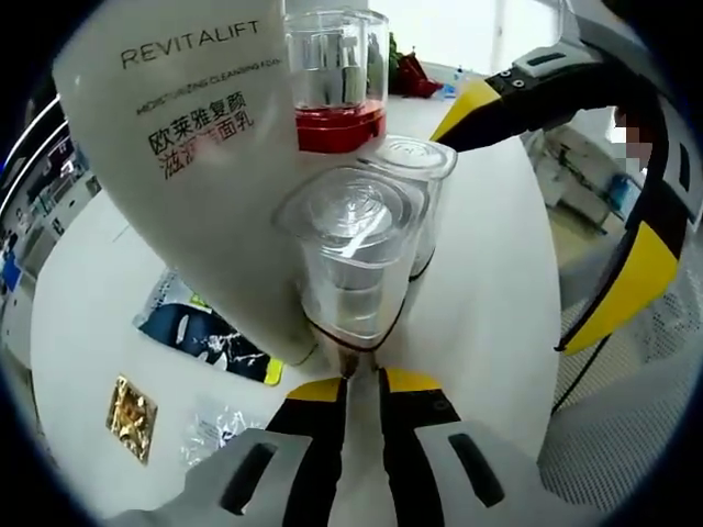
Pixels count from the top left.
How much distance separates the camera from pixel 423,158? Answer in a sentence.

In camera coordinates, pixel 423,158 has a depth of 6.1 centimetres.

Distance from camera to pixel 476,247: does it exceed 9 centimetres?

Yes.

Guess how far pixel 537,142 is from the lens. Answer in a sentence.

In this image, the depth of pixel 537,142 is roughly 130.0 centimetres.

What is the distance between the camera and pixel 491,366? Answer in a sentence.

The picture puts pixel 491,366 at a depth of 13.4 centimetres.

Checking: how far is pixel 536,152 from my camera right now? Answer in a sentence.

The z-distance from the camera to pixel 536,152 is 134.2 centimetres.

